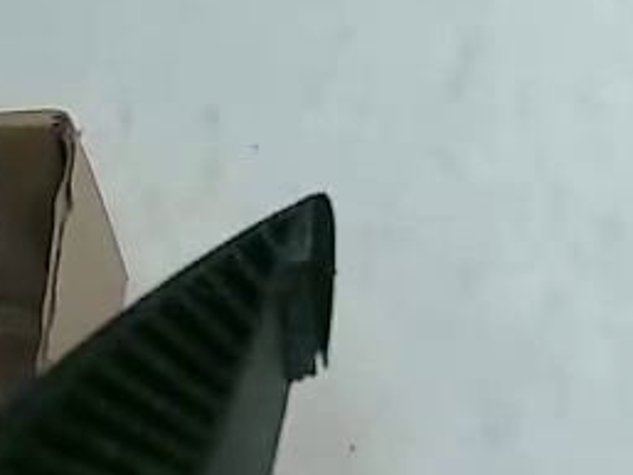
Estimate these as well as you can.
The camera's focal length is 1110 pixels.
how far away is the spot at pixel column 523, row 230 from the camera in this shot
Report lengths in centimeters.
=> 24.8
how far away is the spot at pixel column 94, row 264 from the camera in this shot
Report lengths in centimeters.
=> 21.3
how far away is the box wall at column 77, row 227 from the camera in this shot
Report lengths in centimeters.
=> 20.0
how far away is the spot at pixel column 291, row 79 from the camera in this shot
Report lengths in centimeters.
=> 28.2
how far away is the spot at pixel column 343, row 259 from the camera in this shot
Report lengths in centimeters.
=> 24.7
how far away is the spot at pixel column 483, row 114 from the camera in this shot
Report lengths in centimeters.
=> 27.0
